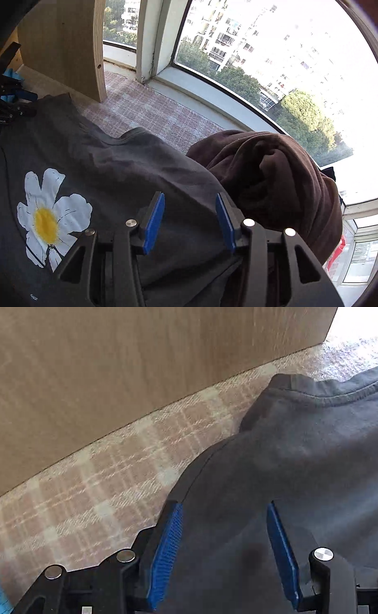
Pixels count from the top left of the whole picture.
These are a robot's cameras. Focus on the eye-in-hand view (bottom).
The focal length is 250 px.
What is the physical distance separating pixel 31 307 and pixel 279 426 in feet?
0.491

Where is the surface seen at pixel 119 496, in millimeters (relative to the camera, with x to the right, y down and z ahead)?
(-45, 23, 156)

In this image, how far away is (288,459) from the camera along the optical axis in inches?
5.65

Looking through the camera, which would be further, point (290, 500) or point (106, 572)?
point (290, 500)

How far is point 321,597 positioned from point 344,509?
9.5 cm

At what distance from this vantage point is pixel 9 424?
11.2 cm

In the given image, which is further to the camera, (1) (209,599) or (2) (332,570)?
(1) (209,599)

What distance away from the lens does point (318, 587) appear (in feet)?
0.202

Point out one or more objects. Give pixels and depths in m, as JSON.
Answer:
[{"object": "dark grey T-shirt", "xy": [353, 457], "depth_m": 0.137}]

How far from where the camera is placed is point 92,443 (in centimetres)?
16.5

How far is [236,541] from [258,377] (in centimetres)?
11.2

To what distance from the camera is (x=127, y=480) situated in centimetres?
15.8

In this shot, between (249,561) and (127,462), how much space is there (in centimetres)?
9.6

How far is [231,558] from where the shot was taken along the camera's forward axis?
0.446 ft

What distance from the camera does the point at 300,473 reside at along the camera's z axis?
0.141 m

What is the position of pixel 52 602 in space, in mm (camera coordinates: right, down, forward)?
(-42, 42, 59)

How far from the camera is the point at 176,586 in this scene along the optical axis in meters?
0.135

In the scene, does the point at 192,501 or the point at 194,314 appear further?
the point at 192,501
